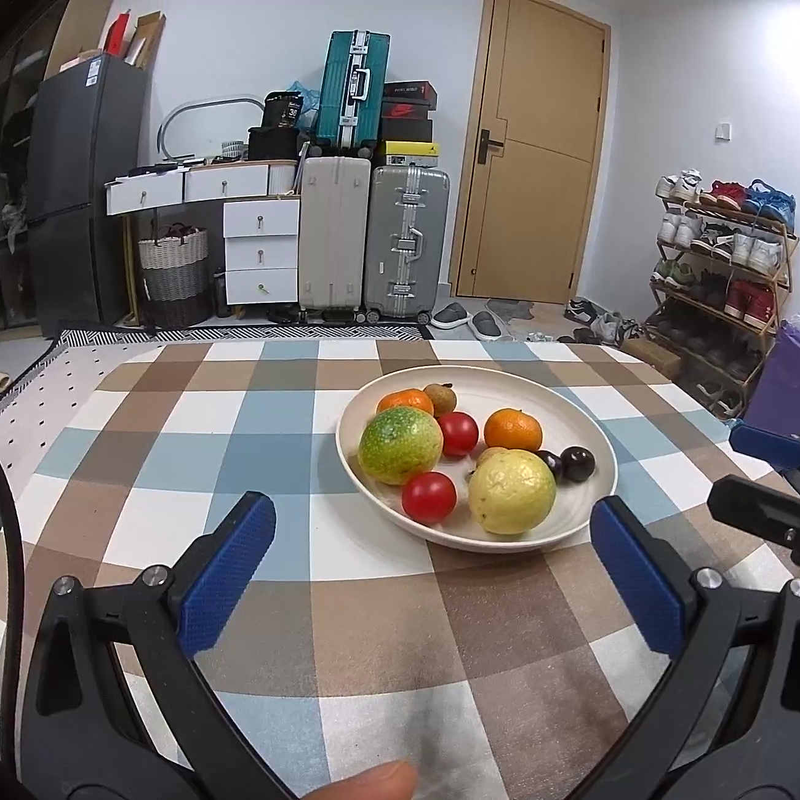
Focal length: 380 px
Operator: To grasp the big green speckled fruit at (403, 440), what opening width is needed?
Robot: 2.1 inches.
Operator: Which has more distance from the camera: the shoe rack or the big green speckled fruit at (403, 440)?
Robot: The shoe rack.
Operator: Which is at a greater distance from the camera, the dark fruit at (577, 460) or the cream plate?
Robot: The cream plate.
